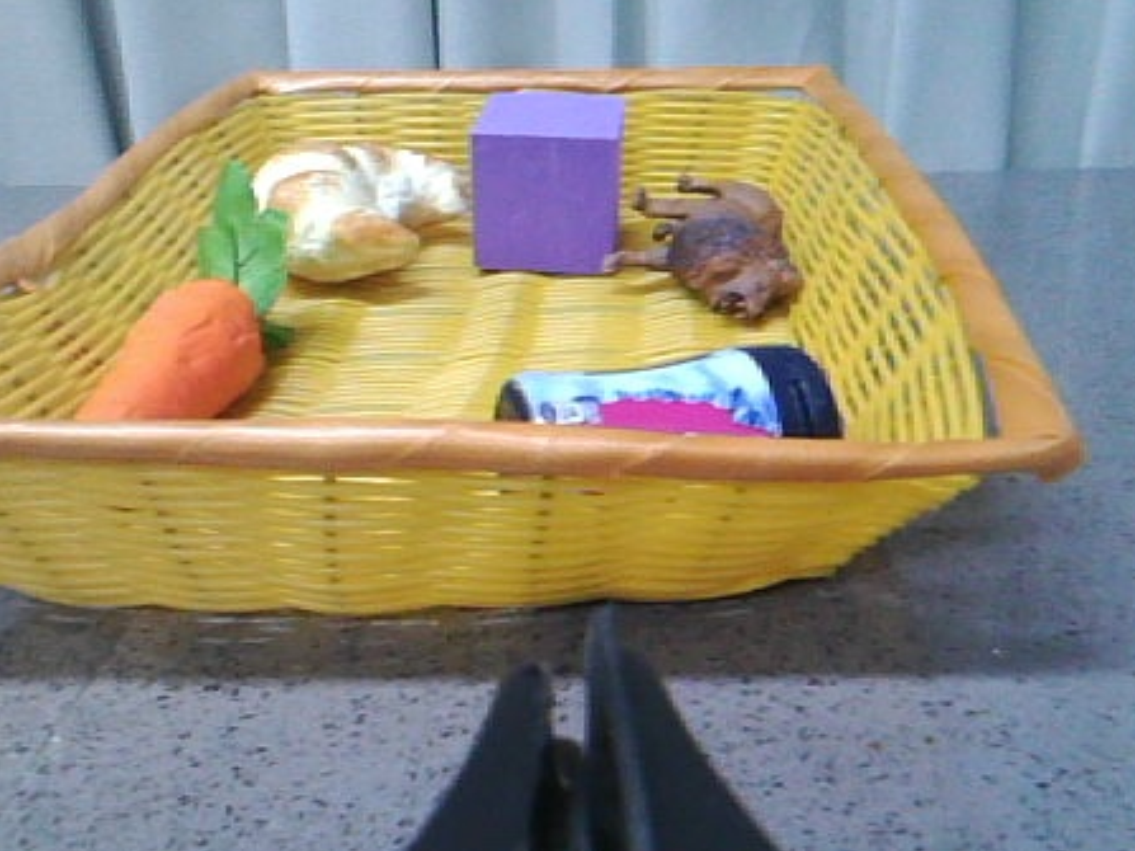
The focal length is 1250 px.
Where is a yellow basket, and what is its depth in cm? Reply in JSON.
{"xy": [364, 491], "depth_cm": 25.6}
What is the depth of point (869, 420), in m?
0.339
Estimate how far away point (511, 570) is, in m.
0.281
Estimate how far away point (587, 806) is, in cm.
9.8
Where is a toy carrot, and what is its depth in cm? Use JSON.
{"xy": [189, 359], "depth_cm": 37.8}
